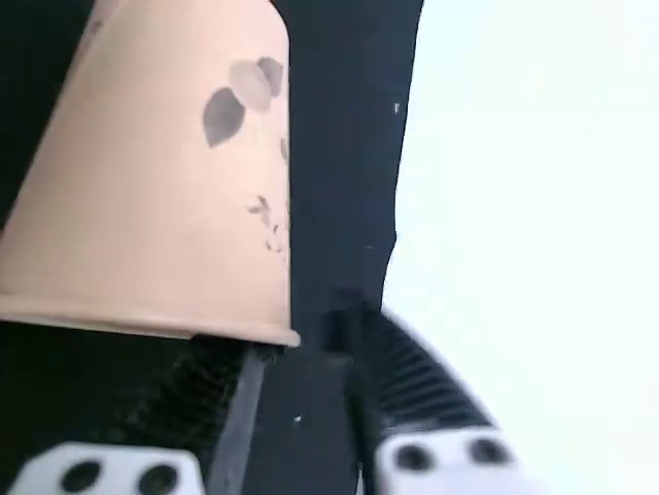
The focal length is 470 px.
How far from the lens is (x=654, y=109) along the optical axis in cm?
38.8

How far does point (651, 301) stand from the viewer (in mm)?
377

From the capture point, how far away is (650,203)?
38.2 centimetres
